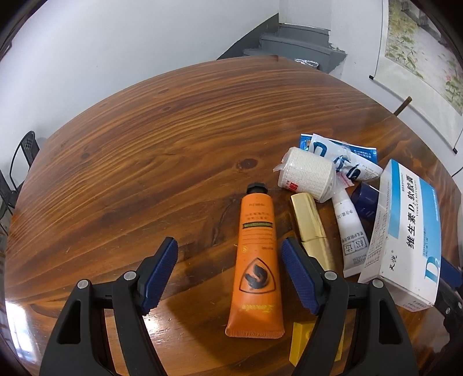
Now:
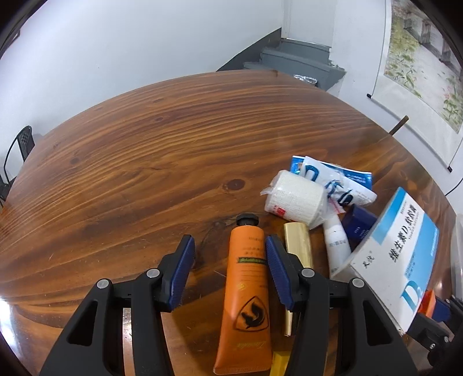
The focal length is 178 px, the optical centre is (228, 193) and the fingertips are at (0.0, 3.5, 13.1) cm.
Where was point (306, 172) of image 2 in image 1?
[315, 148]
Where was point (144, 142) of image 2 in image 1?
[154, 131]
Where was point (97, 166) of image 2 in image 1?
[110, 158]
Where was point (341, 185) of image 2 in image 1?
[349, 160]
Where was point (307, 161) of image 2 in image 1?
[315, 138]
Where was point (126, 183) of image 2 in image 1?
[141, 170]
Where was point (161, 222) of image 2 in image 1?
[180, 202]
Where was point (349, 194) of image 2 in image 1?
[356, 169]
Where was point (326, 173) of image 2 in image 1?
[334, 149]
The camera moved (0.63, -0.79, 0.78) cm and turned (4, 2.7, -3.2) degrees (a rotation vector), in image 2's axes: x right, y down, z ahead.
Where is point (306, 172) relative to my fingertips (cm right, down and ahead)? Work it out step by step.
Match in image 1: (315, 148)
Lens distortion: too large to triangulate
Estimated depth ≈ 14.8 cm
Right of the camera ≈ 7.0 cm
Down from the camera ≈ -1.9 cm
From the fingertips = (right, down, depth) - fingertips = (7.0, -1.9, 14.8) - (0.0, 3.5, 13.1) = (7.0, -5.4, 1.7) cm
Between the fingers? no
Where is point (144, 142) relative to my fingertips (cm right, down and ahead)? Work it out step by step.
Match in image 1: (154, 131)
Lens distortion: too large to triangulate
Estimated depth ≈ 22.4 cm
Right of the camera ≈ -11.9 cm
Down from the camera ≈ -7.1 cm
From the fingertips = (right, down, depth) - fingertips = (-11.9, -7.1, 22.4) - (0.0, 3.5, 13.1) = (-11.9, -10.6, 9.3) cm
Between the fingers? no
